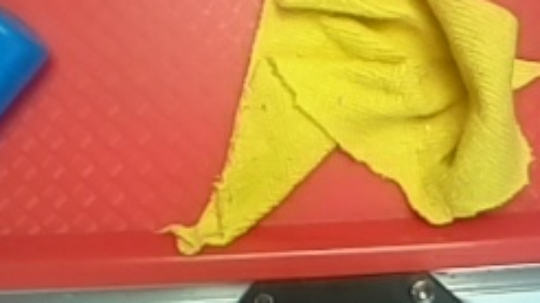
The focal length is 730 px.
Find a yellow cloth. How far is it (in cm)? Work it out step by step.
Pixel: (396, 69)
Opposite edges: (249, 69), (529, 167)
Size in the image = √((529 - 249)² + (167 - 69)²) = 297 px
Physical size ≈ 11.2 cm
Depth = focal length · physical size / size in the image = 730 · 11.2 / 297 = 27.5 cm
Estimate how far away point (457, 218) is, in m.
0.283
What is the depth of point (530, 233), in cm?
27.5
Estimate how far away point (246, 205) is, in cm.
27.8
